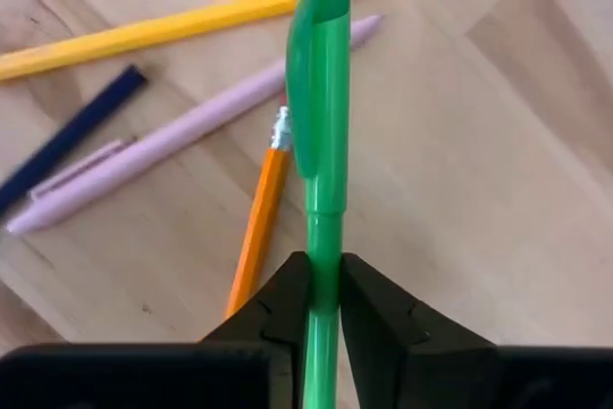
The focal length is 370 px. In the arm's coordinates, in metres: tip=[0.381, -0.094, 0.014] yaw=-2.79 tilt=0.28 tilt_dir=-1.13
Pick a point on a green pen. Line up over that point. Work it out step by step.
Green pen: pixel (317, 135)
Where the gripper would land: (325, 252)
Gap right in the image: about -0.004 m
Gap up in the image: about 0.038 m
Image right, in the arm's axes = (cos(yaw), sin(yaw)) = (cos(-2.79), sin(-2.79)) = (-0.939, -0.344)
Image up, in the arm's axes = (-sin(yaw), cos(yaw)) = (0.344, -0.939)
Move = gap right * image right + gap up * image up = -0.004 * (-0.939, -0.344) + 0.038 * (0.344, -0.939) = (0.017, -0.034) m
Target = tip + move = (0.381, -0.094) + (0.017, -0.034) = (0.398, -0.128) m
Distance to move = sqrt(0.017^2 + (-0.034)^2) = 0.038 m
Lined up already (within 0.02 m)? 0.038 >= 0.02, so no
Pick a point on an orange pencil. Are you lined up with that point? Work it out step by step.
Orange pencil: pixel (260, 222)
Where the gripper would land: (325, 252)
Gap right in the image: about -0.024 m
Gap up in the image: about 0.012 m
Image right, in the arm's axes = (cos(yaw), sin(yaw)) = (cos(-2.79), sin(-2.79)) = (-0.939, -0.344)
Image up, in the arm's axes = (-sin(yaw), cos(yaw)) = (0.344, -0.939)
Move = gap right * image right + gap up * image up = -0.024 * (-0.939, -0.344) + 0.012 * (0.344, -0.939) = (0.027, -0.003) m
Target = tip + move = (0.381, -0.094) + (0.027, -0.003) = (0.408, -0.097) m
Distance to move = sqrt(0.027^2 + (-0.003)^2) = 0.027 m
Lined up (within 0.02 m)? 0.027 >= 0.02, so no
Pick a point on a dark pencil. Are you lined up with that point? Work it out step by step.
Dark pencil: pixel (39, 172)
Where the gripper would land: (325, 252)
Gap right in the image: about -0.105 m
Gap up in the image: about 0.031 m
Image right, in the arm's axes = (cos(yaw), sin(yaw)) = (cos(-2.79), sin(-2.79)) = (-0.939, -0.344)
Image up, in the arm's axes = (-sin(yaw), cos(yaw)) = (0.344, -0.939)
Move = gap right * image right + gap up * image up = -0.105 * (-0.939, -0.344) + 0.031 * (0.344, -0.939) = (0.109, 0.007) m
Target = tip + move = (0.381, -0.094) + (0.109, 0.007) = (0.490, -0.087) m
Distance to move = sqrt(0.109^2 + 0.007^2) = 0.109 m
Lined up (within 0.02 m)? 0.109 >= 0.02, so no
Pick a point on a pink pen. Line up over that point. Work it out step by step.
Pink pen: pixel (181, 131)
Where the gripper would land: (325, 252)
Gap right in the image: about -0.053 m
Gap up in the image: about 0.045 m
Image right, in the arm's axes = (cos(yaw), sin(yaw)) = (cos(-2.79), sin(-2.79)) = (-0.939, -0.344)
Image up, in the arm's axes = (-sin(yaw), cos(yaw)) = (0.344, -0.939)
Move = gap right * image right + gap up * image up = -0.053 * (-0.939, -0.344) + 0.045 * (0.344, -0.939) = (0.065, -0.024) m
Target = tip + move = (0.381, -0.094) + (0.065, -0.024) = (0.446, -0.118) m
Distance to move = sqrt(0.065^2 + (-0.024)^2) = 0.069 m
Lined up already (within 0.02 m)? 0.069 >= 0.02, so no
